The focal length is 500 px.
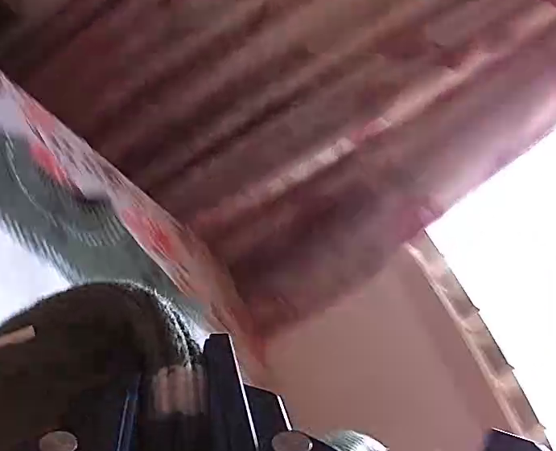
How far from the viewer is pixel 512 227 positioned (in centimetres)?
104.5

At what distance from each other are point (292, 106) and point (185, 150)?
0.770ft

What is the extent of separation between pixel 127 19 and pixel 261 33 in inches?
20.21

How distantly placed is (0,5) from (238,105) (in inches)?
39.46

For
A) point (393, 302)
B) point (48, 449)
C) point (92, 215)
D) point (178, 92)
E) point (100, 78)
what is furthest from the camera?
point (100, 78)

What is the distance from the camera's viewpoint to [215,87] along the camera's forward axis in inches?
39.66

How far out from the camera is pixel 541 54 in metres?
0.778

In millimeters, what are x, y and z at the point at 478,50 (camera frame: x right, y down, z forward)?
(373, -304, 804)

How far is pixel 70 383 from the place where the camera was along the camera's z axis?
11.8cm

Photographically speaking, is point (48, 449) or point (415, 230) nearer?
point (48, 449)

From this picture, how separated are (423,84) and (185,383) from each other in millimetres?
792

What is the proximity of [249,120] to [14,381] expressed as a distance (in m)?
0.851

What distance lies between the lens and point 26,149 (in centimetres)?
44.5

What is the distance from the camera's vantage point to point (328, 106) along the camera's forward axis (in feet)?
2.733

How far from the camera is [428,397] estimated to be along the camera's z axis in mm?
729

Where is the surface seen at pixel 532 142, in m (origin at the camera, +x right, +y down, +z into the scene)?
(0.463, -0.141, 0.799)

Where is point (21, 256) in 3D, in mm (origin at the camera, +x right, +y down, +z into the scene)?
(-181, 23, 319)

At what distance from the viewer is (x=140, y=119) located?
105.9 centimetres

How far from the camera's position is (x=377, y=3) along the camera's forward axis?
93.9 cm

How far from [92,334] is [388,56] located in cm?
86.1

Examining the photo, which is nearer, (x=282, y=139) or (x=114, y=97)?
(x=282, y=139)

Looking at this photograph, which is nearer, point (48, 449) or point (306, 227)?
point (48, 449)

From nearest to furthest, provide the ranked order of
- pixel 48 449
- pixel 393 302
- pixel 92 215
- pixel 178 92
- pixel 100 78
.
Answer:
pixel 48 449 < pixel 92 215 < pixel 393 302 < pixel 178 92 < pixel 100 78
